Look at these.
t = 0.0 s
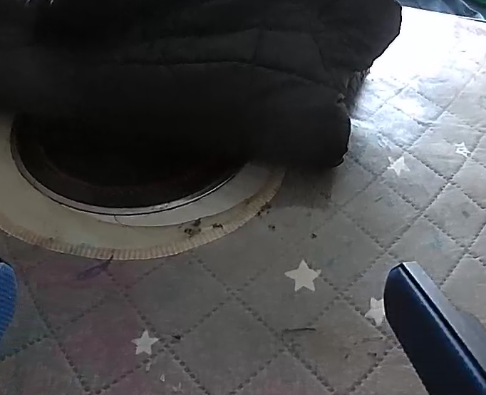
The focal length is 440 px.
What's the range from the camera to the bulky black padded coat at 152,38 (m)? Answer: approx. 0.30 m
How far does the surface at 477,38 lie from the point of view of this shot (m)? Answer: approx. 0.51 m
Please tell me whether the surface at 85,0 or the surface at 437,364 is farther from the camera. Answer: the surface at 85,0
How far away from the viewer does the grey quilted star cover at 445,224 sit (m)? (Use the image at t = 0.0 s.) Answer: approx. 0.29 m
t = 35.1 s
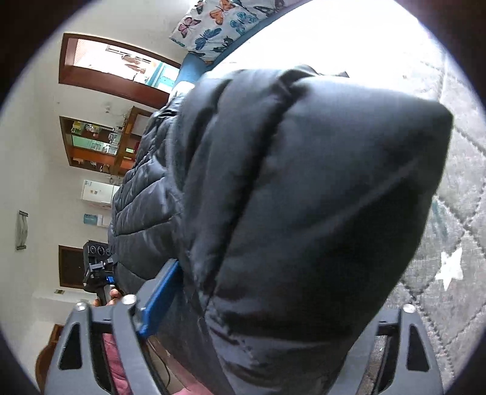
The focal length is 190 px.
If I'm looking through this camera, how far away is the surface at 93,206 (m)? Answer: approx. 2.89 m
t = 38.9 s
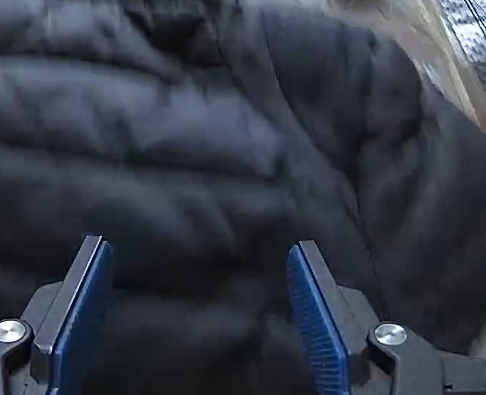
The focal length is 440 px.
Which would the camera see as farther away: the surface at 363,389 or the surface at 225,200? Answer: the surface at 225,200
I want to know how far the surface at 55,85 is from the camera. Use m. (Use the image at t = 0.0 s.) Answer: approx. 0.30 m
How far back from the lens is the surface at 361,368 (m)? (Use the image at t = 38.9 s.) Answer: approx. 0.07 m
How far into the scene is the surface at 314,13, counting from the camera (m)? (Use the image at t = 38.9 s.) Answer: approx. 0.17 m
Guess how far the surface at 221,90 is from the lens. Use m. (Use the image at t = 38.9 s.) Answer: approx. 0.16 m
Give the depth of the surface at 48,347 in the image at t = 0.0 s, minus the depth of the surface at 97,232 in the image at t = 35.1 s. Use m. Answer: -2.71 m
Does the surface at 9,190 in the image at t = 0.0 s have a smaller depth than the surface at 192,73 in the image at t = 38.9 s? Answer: no
